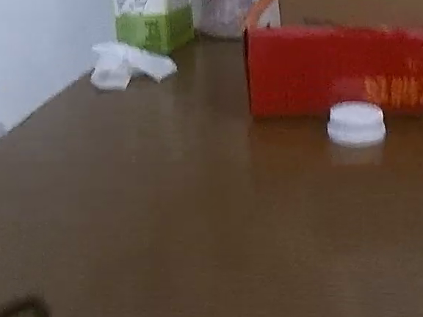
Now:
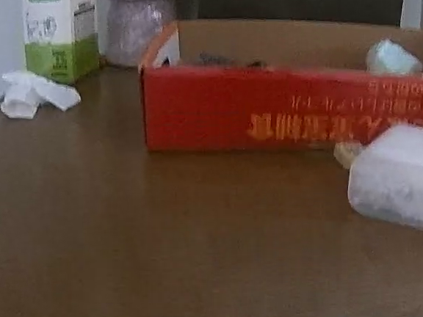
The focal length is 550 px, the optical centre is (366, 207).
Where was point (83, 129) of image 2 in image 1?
[178, 100]
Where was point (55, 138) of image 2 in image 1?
[149, 109]
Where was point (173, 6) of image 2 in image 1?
out of view
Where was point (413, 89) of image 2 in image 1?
out of view
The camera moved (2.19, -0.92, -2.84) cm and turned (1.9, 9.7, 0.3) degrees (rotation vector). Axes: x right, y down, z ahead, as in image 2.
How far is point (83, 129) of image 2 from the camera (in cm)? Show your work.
Same point in image 1: (178, 100)
Lens distortion: too large to triangulate
Depth ≈ 45.5 cm
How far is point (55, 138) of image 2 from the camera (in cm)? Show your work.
Same point in image 1: (149, 109)
Lens distortion: too large to triangulate
Depth ≈ 43.1 cm
